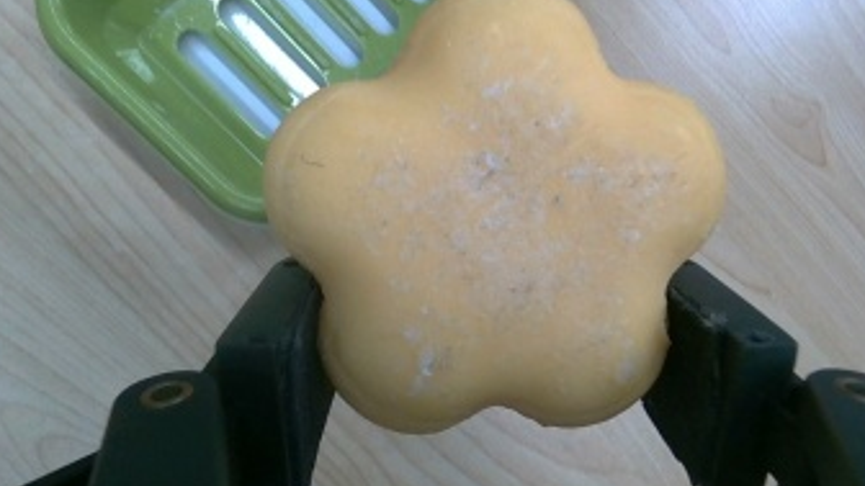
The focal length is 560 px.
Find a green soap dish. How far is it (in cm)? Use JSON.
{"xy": [202, 45], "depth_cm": 16.9}
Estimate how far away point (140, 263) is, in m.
0.177
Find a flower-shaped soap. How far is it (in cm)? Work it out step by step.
Location: (492, 181)
Opposite edges: (325, 361), (676, 95)
Span in the image = sqrt((676 - 325)**2 + (361 - 95)**2) = 440 px
Real span ~ 5.9 cm
Distance = focal length * real span / span in the image = 560 * 5.9 / 440 = 7.5 cm
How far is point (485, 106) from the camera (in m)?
0.068
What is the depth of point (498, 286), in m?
0.072
